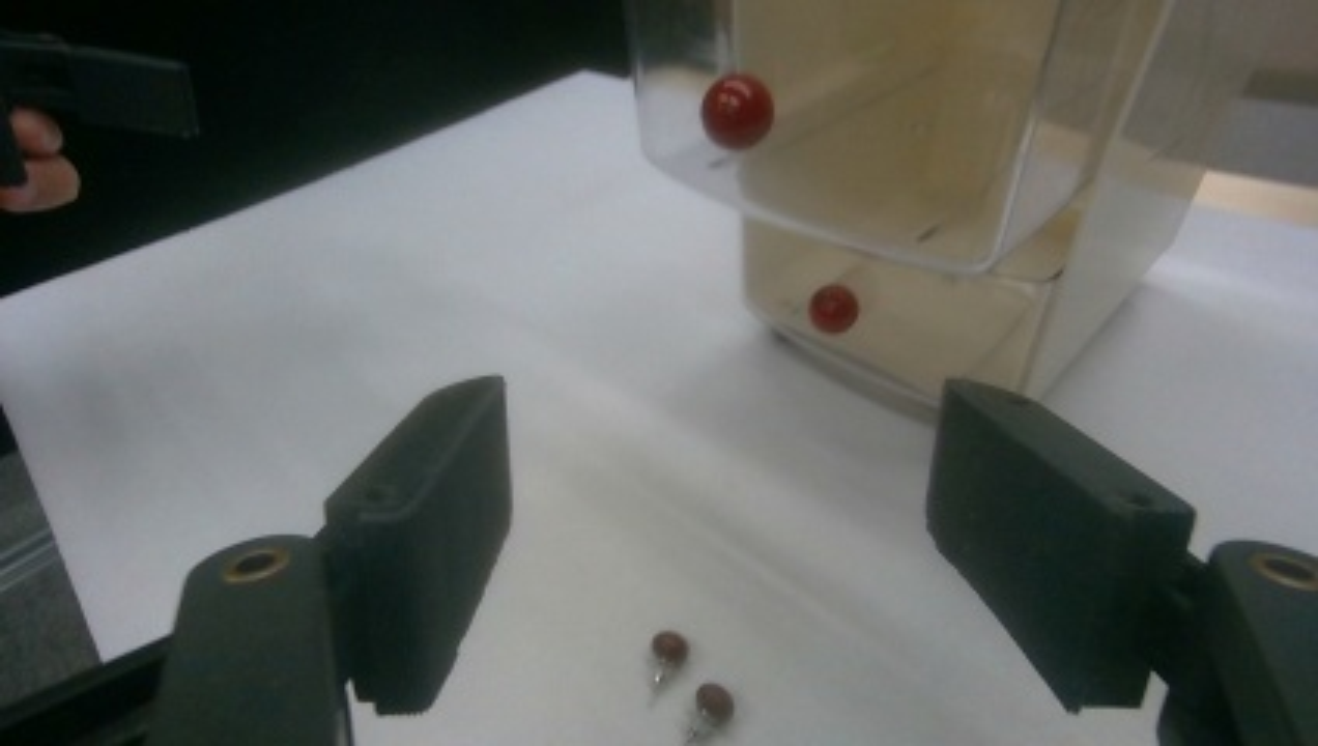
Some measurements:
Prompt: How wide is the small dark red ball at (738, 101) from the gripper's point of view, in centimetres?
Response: 1.6cm

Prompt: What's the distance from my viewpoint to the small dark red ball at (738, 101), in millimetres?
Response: 156mm

